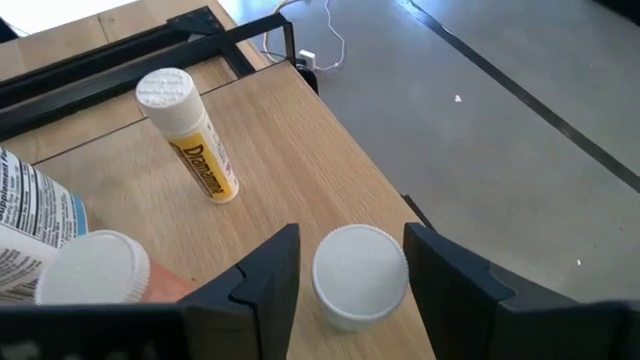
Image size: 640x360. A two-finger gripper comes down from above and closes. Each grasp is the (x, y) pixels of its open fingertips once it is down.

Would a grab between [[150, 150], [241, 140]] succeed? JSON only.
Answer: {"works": true}

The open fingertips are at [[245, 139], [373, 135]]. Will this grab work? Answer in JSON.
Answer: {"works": false, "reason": "misses"}

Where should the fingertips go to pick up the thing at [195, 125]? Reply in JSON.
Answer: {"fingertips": [[146, 168], [242, 120]]}

